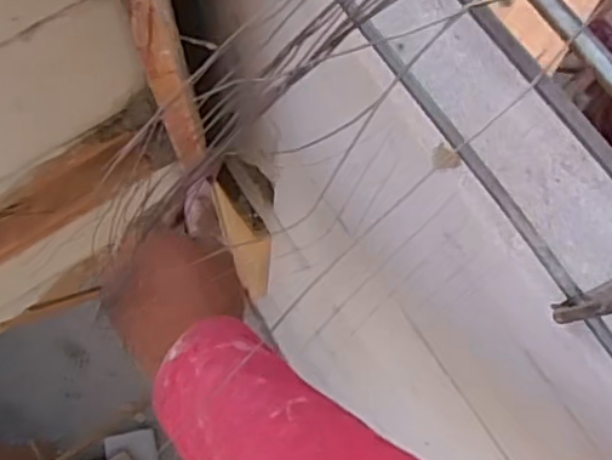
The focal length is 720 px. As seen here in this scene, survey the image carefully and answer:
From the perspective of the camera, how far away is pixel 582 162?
34.1 centimetres

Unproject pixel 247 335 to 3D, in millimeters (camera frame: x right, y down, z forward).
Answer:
(-31, 55, 377)

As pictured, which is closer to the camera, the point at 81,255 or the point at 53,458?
the point at 81,255

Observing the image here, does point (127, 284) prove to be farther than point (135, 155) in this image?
No

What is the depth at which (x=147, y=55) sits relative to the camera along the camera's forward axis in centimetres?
37.4

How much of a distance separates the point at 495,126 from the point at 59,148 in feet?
1.70

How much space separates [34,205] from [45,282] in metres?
0.26

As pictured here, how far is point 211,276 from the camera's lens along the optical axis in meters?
0.42

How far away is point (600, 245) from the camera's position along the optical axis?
1.084ft

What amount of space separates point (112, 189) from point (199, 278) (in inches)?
19.55

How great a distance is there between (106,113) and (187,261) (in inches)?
14.68

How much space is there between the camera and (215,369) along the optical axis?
1.159ft

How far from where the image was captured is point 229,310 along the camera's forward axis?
0.41m

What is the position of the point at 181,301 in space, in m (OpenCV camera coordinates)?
(-0.071, 0.041, 0.405)

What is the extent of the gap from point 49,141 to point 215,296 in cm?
39.0

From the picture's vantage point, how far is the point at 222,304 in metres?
0.41

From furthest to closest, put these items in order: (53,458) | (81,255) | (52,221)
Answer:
(53,458) > (81,255) > (52,221)

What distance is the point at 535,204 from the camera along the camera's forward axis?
1.102 ft

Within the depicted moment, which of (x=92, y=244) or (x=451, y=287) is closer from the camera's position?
(x=451, y=287)

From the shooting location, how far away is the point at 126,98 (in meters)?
0.74

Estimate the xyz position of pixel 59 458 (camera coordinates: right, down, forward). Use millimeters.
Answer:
(-929, 860, 2693)

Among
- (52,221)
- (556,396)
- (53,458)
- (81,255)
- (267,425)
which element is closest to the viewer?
(267,425)

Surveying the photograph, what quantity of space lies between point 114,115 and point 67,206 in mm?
165
